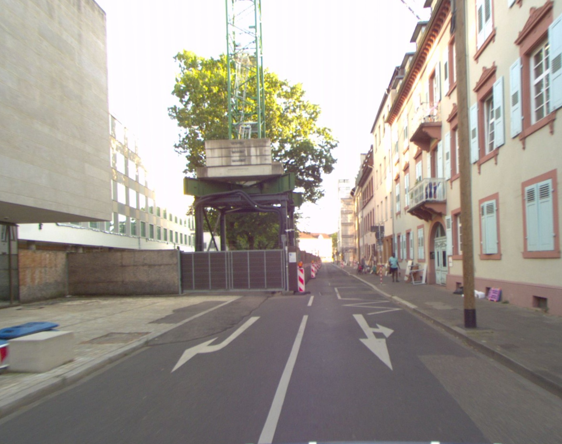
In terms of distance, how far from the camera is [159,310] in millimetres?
12456

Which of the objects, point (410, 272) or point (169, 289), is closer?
point (169, 289)

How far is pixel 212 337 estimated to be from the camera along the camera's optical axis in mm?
7958

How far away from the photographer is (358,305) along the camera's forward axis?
12384 millimetres

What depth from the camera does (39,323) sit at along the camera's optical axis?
1044 centimetres

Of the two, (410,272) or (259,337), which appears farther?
(410,272)

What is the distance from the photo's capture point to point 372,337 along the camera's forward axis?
7431 mm

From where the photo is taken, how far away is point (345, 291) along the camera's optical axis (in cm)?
1757

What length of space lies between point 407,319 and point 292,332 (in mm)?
3554

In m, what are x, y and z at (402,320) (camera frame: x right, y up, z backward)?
(3.31, -2.64, -9.27)

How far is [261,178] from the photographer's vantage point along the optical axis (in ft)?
72.4

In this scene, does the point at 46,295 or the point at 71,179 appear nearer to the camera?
the point at 71,179

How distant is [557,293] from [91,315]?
12.8 meters

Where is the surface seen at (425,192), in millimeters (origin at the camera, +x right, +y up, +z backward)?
(6125, 1204, -14960)

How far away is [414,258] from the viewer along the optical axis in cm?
2026

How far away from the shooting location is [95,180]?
1304 cm

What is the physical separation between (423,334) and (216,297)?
10.5 m

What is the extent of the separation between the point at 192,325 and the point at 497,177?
9.59 metres

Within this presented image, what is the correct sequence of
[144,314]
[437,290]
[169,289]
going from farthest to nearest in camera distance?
[169,289], [437,290], [144,314]

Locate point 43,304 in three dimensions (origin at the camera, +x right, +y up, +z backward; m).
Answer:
(-9.37, -3.34, -15.12)

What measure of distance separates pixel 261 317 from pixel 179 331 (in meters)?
2.62

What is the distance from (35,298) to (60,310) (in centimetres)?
234

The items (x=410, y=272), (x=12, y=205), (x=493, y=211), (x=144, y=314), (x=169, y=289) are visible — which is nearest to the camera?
(x=12, y=205)
